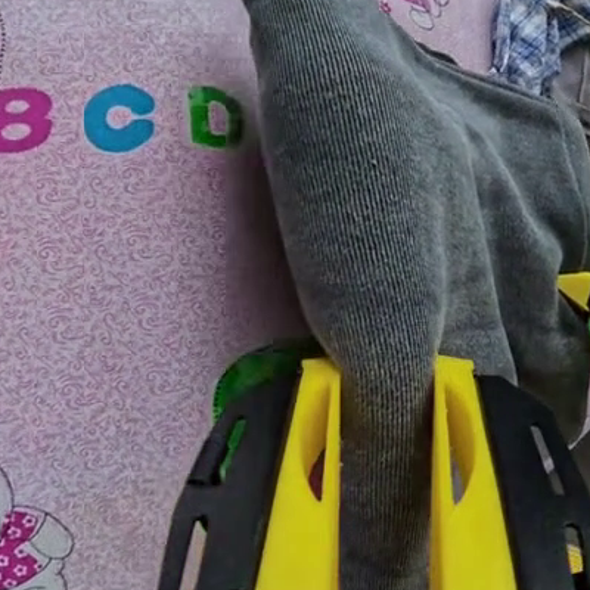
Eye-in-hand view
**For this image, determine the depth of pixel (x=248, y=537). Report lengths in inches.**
About 2.7 inches.

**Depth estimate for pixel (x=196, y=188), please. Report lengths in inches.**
About 11.5 inches.

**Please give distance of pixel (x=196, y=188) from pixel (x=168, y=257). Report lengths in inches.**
About 2.1 inches.

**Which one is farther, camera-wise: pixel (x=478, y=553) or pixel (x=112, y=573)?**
Pixel (x=112, y=573).

